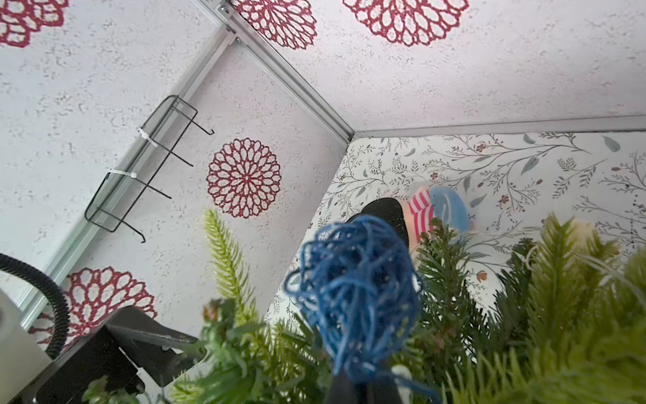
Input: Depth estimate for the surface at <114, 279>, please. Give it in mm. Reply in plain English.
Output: In camera coordinates, the surface at <114, 279> has a depth of 659 millimeters.
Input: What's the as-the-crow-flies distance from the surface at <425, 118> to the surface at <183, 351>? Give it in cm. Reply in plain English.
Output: The distance from the surface at <425, 118> to the surface at <183, 351> is 59.0 centimeters.
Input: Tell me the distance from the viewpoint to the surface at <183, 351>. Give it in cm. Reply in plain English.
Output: The surface at <183, 351> appears at a camera distance of 24.3 centimeters.
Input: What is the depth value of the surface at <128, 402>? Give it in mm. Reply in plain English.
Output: Looking through the camera, the surface at <128, 402> is about 142 millimeters away.
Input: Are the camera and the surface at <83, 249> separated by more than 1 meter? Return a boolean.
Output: false
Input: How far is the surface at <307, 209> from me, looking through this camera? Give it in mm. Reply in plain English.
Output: The z-distance from the camera to the surface at <307, 209> is 873 millimeters.
